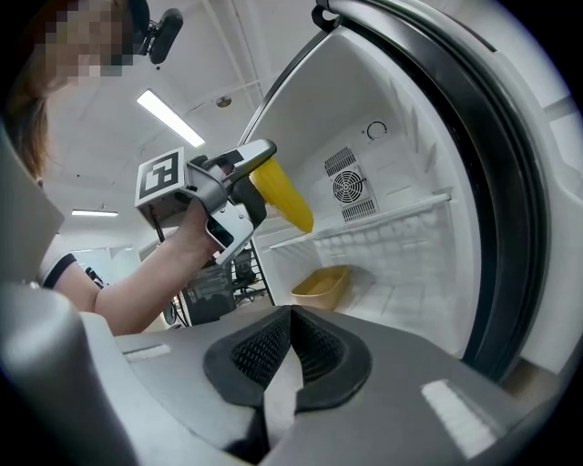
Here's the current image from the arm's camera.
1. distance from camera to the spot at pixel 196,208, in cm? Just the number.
13.6
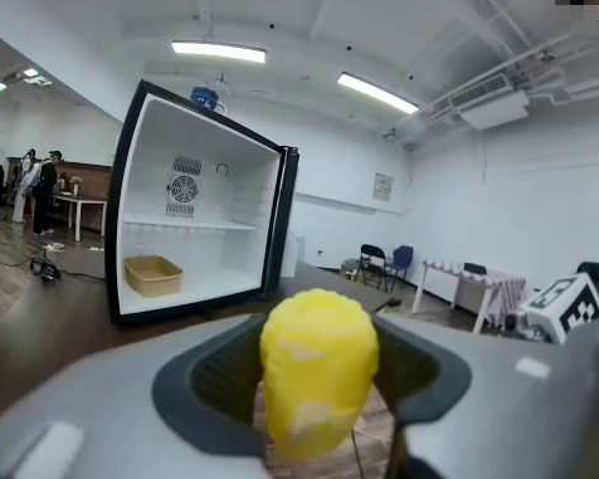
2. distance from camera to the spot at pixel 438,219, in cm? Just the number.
329.9
